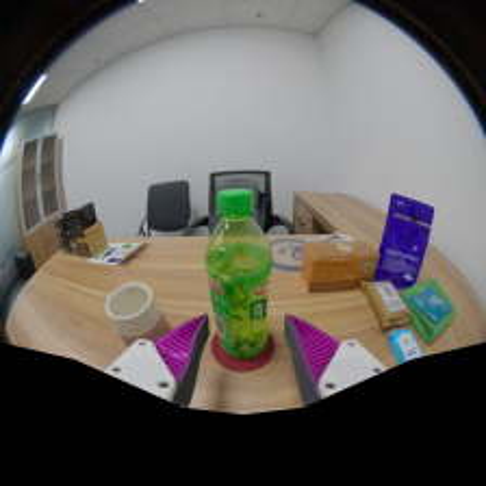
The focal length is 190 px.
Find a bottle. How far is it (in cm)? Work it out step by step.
Position in the image: (239, 254)
Opposite edges: (209, 273), (270, 273)
Size in pixels = 270 − 209 = 61 px
Physical size ≈ 4.9 cm
Distance from the camera = focal length × physical size / size in pixels = 190 × 4.9 / 61 = 15.3 cm
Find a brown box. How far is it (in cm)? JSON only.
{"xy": [326, 265], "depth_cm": 30.1}
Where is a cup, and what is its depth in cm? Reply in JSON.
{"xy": [133, 307], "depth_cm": 23.9}
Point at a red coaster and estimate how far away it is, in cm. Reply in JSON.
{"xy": [220, 354], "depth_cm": 21.9}
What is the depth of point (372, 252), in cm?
30.5
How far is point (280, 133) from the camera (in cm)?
138.1
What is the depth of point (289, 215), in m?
1.667
